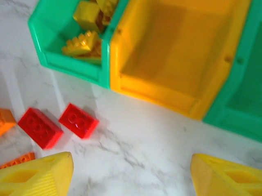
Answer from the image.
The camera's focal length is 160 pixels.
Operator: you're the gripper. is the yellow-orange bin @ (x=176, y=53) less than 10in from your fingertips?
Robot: yes
